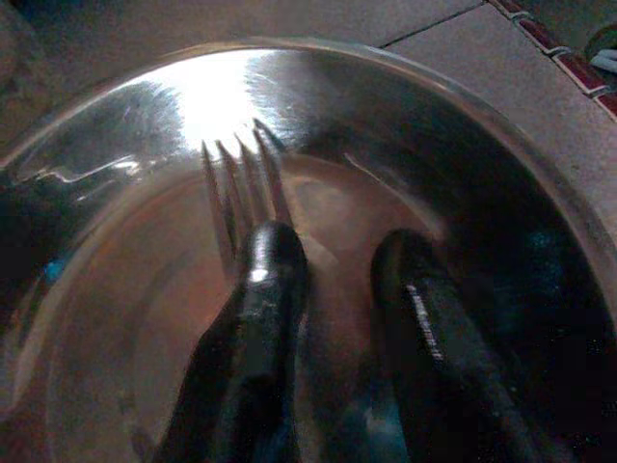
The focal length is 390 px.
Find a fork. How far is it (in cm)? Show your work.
Pixel: (245, 185)
Endpoints: (210, 204), (283, 193)
Size in pixels = sqrt((283 - 210)^2 + (204 - 193)^2) = 74 px
Real size: about 2.4 cm
Distance = focal length * real size / size in pixels = 390 * 2.4 / 74 = 12.6 cm
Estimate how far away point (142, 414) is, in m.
0.10
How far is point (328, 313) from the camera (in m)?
0.10
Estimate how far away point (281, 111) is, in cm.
12.1
